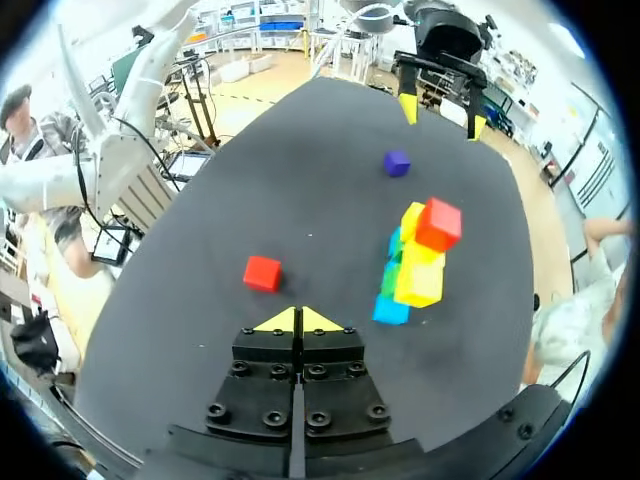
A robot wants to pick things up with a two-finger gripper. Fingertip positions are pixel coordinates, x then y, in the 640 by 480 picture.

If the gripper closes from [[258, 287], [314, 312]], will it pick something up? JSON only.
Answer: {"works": false, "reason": "finger_hits_object"}

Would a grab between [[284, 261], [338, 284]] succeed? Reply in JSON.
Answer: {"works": false, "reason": "finger_hits_object"}

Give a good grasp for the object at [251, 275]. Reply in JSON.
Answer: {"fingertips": [[242, 272], [288, 283]]}

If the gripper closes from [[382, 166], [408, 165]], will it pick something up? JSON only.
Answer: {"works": true}

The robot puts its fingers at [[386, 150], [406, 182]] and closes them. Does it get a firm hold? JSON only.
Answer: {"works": true}

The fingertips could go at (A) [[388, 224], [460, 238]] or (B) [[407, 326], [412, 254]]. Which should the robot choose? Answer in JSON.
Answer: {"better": "A", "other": "finger_hits_object"}

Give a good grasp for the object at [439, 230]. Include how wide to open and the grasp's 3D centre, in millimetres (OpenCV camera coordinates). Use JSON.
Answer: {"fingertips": [[388, 235], [461, 255]], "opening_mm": 78, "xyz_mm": [103, 11, 158]}

